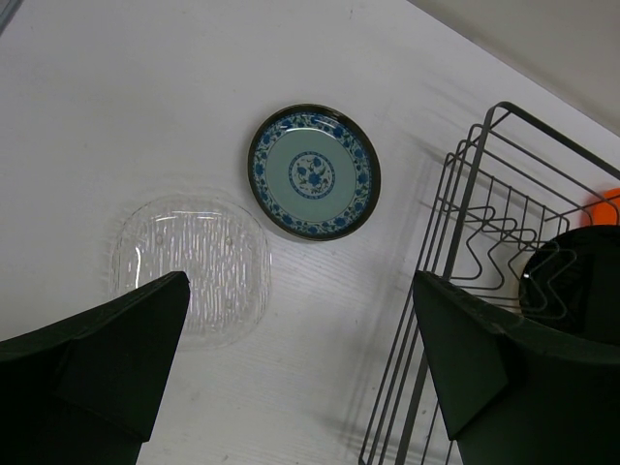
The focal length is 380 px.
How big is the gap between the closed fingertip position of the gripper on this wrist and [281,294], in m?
0.244

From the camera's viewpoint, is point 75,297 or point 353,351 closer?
point 75,297

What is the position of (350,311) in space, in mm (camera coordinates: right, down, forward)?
(41, 79, 411)

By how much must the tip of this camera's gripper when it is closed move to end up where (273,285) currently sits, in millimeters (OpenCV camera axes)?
(-34, 32, 238)

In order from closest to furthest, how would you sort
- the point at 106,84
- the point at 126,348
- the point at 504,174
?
the point at 126,348, the point at 106,84, the point at 504,174

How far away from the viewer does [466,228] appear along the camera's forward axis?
477mm

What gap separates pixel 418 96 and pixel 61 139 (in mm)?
399

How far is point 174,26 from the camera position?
0.389 m

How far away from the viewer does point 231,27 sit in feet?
1.340

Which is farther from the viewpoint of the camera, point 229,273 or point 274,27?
point 274,27

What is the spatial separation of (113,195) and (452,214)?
1.244ft

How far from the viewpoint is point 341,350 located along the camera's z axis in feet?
1.317

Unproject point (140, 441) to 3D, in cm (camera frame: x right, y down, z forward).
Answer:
(-5.0, 5.9, 10.9)

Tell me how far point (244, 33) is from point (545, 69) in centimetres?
43.2

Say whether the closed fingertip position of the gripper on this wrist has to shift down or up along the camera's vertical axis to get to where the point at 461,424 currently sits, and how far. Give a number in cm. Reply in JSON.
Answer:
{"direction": "down", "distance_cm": 3.3}

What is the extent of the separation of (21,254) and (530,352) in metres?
0.382

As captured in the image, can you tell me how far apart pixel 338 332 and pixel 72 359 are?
1.123 feet

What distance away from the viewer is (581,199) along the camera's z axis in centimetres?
55.3

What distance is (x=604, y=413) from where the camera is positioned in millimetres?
54

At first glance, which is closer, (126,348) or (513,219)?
(126,348)

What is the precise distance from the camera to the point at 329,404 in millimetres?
390

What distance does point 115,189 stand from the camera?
0.350 m

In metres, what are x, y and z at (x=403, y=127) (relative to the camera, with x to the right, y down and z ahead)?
(0.112, -0.136, 0.465)

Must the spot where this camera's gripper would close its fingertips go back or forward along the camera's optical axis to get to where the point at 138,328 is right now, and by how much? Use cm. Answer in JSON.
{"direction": "back", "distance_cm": 4.3}

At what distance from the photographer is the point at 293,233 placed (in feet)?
1.259

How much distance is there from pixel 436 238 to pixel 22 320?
1.389 ft

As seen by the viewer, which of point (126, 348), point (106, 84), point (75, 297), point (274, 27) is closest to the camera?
point (126, 348)
